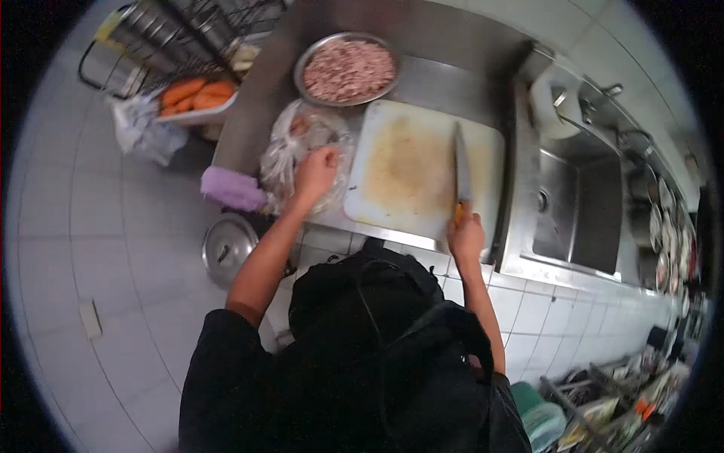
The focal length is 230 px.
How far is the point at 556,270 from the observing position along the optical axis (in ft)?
1.561

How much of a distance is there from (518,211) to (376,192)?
1.199 feet

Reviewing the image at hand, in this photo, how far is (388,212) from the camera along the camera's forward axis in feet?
1.857

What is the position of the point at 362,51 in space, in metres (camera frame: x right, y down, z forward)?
(0.004, -0.479, 0.453)

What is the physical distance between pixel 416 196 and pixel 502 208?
23.4 cm

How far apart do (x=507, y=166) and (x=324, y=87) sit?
53.1cm

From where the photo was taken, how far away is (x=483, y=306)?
14.90 inches

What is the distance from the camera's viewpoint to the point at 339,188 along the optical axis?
0.576 meters

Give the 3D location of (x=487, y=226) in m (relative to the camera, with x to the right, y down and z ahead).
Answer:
(0.327, -0.029, 0.537)

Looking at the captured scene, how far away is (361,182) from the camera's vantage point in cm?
57.1

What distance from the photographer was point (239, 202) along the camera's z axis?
49.0 cm

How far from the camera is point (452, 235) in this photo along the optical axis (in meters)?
0.464

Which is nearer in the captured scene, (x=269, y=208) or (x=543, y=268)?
(x=543, y=268)

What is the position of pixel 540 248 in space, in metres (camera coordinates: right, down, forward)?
(0.707, 0.039, 0.711)

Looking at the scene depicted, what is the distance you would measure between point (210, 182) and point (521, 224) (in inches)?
27.84

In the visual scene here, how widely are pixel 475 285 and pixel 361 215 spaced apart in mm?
317

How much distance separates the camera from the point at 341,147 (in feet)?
1.876

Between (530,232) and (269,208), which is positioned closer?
(530,232)

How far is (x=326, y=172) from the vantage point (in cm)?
42.9

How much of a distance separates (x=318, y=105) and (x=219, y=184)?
0.337 meters
